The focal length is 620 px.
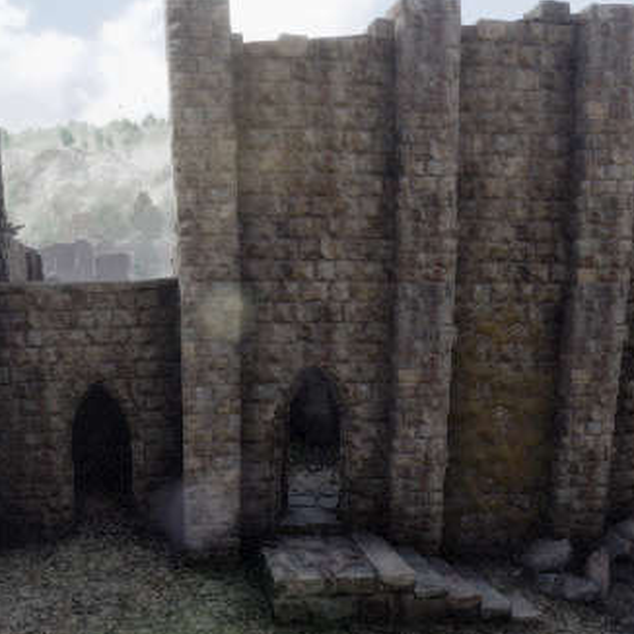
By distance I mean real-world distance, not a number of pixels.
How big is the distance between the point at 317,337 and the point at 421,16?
7.12m

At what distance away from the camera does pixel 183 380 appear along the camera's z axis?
45.0 ft

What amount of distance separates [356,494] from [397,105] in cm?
896

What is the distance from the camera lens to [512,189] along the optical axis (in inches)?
628

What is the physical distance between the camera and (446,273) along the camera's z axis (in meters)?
15.2

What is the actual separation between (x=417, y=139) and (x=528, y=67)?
3177 mm

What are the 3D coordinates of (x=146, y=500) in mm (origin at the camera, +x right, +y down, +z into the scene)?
(-4272, 4617, 14701)

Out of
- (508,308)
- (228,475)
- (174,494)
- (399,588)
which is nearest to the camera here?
(399,588)

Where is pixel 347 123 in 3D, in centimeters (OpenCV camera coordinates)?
(53, -421, 1488)

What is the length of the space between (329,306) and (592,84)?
7505mm

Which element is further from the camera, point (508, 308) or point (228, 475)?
point (508, 308)

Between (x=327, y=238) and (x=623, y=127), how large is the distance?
279 inches

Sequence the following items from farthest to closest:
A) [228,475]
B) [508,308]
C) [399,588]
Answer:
[508,308] → [228,475] → [399,588]

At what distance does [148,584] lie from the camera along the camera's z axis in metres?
13.0

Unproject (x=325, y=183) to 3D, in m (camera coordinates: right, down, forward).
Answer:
(0.07, -2.92, 14.81)

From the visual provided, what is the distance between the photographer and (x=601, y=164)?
16045 mm

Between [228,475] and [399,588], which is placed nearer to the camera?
[399,588]

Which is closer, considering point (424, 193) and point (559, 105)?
point (424, 193)

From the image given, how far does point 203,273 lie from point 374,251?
405cm

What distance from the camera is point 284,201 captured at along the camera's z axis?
14.6 m

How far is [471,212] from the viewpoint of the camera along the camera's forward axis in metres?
15.7

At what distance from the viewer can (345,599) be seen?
12783 millimetres

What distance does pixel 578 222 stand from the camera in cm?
1606
